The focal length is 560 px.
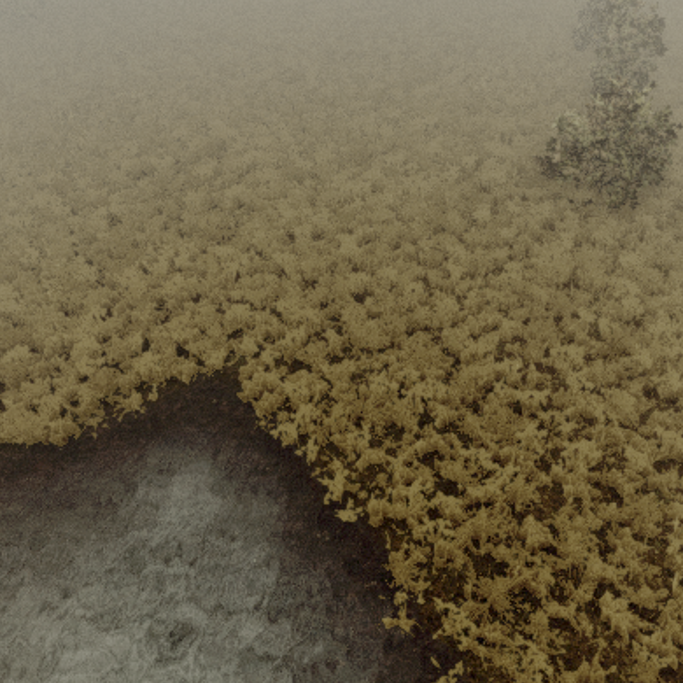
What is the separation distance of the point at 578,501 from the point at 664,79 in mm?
18816

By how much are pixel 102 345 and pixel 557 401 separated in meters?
9.42

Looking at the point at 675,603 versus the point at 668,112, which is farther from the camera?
the point at 668,112

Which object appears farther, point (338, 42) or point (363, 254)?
point (338, 42)

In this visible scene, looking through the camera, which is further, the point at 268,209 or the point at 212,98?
the point at 212,98

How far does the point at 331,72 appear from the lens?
76.1ft

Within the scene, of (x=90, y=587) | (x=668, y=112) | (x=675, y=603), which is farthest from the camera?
(x=668, y=112)

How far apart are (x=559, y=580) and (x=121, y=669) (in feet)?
19.9

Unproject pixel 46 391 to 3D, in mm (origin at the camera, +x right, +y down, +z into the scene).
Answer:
(-5792, 922, 11510)

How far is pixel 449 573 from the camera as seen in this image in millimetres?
8327

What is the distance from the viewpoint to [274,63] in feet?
81.6

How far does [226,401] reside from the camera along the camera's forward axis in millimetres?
11104

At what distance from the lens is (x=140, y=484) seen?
10.0 meters

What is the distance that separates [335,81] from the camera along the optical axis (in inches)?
889

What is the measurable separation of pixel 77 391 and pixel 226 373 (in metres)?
2.90

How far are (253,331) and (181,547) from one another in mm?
4434

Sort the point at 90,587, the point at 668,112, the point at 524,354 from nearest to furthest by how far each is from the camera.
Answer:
the point at 90,587, the point at 524,354, the point at 668,112

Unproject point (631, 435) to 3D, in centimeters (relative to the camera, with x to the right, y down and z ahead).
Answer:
(488, 154, 934)

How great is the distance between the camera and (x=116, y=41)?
97.1 feet

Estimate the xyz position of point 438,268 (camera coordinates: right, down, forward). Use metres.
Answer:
(2.35, -1.78, 13.20)

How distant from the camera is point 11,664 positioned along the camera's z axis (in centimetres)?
831

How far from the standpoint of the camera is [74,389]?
11.5 metres
